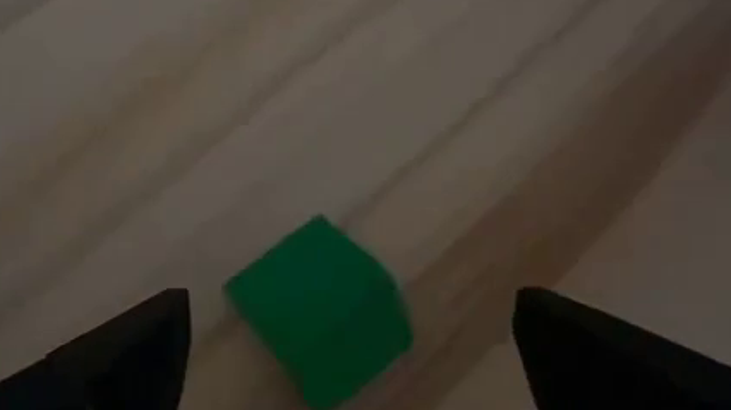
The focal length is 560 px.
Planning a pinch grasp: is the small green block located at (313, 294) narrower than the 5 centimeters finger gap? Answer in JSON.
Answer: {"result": true}
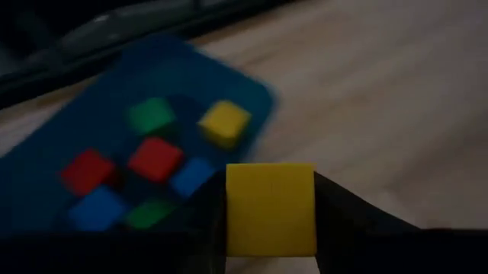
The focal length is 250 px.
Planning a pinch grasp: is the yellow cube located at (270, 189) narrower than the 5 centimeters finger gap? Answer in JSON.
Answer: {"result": true}
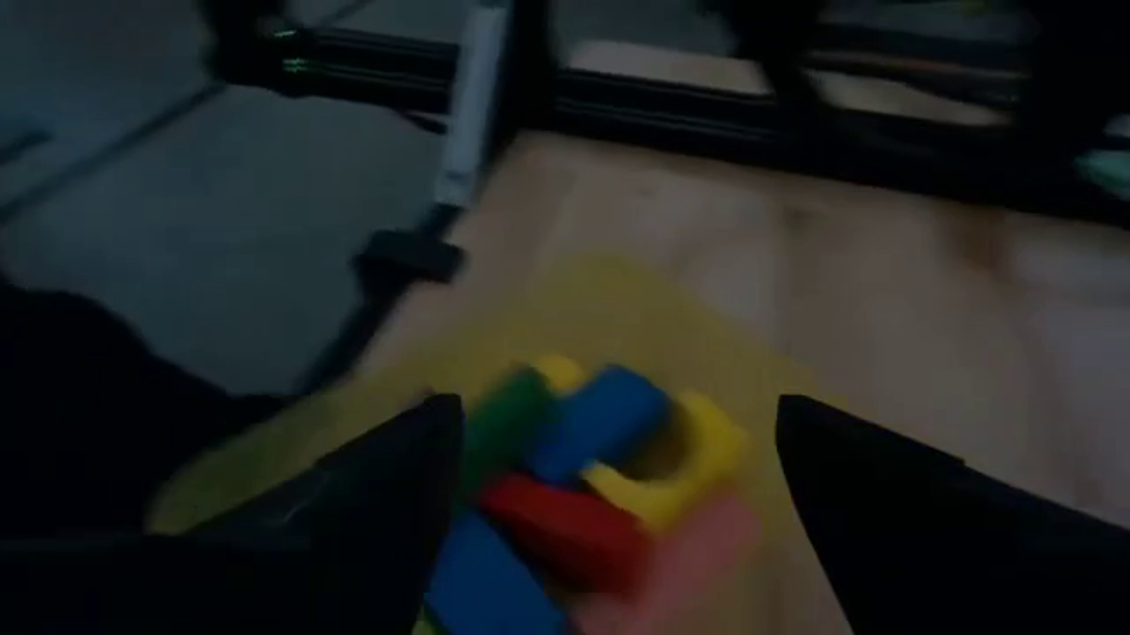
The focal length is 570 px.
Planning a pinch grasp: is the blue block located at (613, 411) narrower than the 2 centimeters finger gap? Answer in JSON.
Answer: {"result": false}
